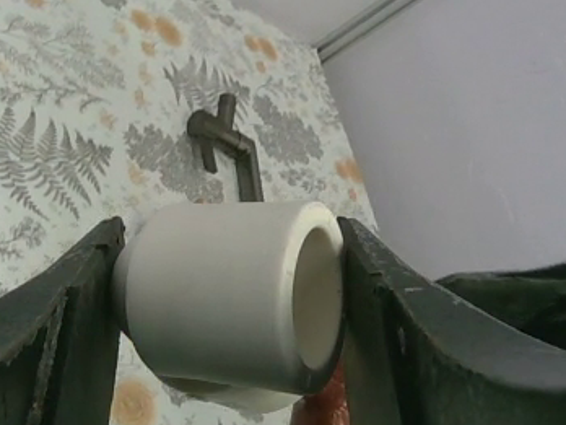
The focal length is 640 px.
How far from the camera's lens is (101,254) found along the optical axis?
0.121m

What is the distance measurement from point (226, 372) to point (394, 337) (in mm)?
35

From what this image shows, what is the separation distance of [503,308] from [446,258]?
625 millimetres

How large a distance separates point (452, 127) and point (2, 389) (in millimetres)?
921

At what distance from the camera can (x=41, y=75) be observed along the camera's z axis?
0.534 metres

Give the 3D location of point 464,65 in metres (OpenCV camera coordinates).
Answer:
(0.265, -0.215, 0.936)

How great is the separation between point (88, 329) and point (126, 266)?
0.018m

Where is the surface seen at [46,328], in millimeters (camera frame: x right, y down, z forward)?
(-33, 16, 87)

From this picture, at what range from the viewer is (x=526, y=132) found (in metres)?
0.876

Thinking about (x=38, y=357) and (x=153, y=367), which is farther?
(x=153, y=367)

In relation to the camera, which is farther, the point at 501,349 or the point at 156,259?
the point at 156,259

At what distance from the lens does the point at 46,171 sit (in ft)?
1.634

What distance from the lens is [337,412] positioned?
0.654 ft

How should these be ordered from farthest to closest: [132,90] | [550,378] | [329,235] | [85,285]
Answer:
[132,90], [329,235], [85,285], [550,378]

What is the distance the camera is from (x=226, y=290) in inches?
4.47

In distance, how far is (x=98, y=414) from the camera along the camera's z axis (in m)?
0.119

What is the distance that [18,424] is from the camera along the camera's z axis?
7.6 centimetres

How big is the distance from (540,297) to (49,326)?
0.881 feet

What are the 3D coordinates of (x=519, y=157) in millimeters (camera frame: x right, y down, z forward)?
(318, -76, 877)

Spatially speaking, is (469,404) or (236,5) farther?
(236,5)

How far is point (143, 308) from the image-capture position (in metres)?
0.119

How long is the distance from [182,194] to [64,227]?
6.00 inches

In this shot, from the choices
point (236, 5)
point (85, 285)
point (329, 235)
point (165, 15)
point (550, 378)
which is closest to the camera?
point (550, 378)
